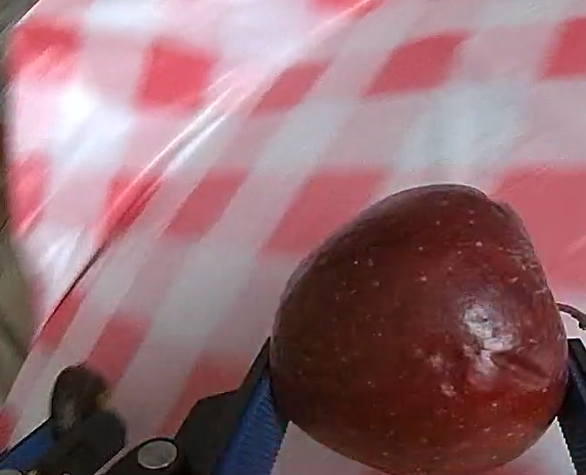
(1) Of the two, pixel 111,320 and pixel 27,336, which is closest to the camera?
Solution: pixel 111,320
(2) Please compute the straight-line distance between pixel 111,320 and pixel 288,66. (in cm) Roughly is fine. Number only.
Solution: 23
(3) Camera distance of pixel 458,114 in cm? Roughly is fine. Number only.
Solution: 25
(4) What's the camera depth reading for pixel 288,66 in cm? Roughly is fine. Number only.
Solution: 41
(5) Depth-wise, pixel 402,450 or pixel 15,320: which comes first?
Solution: pixel 402,450
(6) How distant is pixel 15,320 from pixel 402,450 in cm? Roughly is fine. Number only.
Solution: 305
